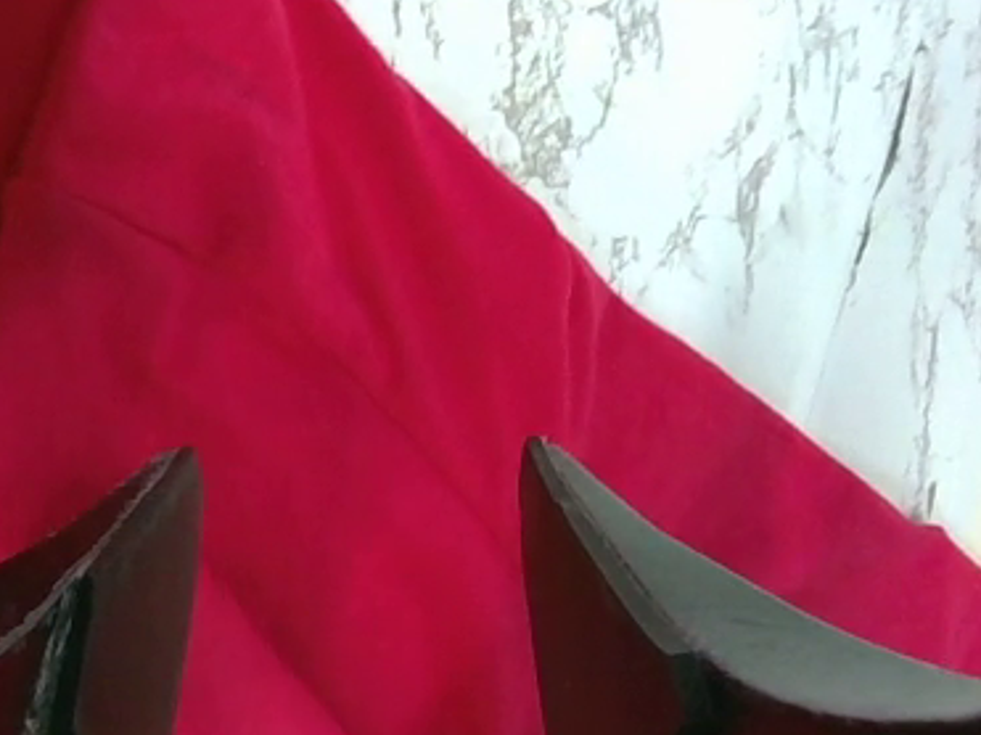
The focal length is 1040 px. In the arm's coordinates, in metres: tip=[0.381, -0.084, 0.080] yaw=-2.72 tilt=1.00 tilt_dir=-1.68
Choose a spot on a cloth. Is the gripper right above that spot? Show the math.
Cloth: at (72, 196)
Where the gripper would land: (176, 431)
Gap right in the image ≈ -0.022 m
Gap up in the image ≈ 0.042 m
Image right, in the arm's axes = (cos(yaw), sin(yaw)) = (cos(-2.72), sin(-2.72)) = (-0.912, -0.409)
Image up, in the arm's axes = (-sin(yaw), cos(yaw)) = (0.409, -0.912)
Move = gap right * image right + gap up * image up = -0.022 * (-0.912, -0.409) + 0.042 * (0.409, -0.912) = (0.037, -0.029) m
New position = tip + move = (0.381, -0.084) + (0.037, -0.029) = (0.418, -0.113) m
Length of the move = sqrt(0.037^2 + (-0.029)^2) = 0.047 m
Lined up (within 0.02 m)? 0.047 >= 0.02, so no
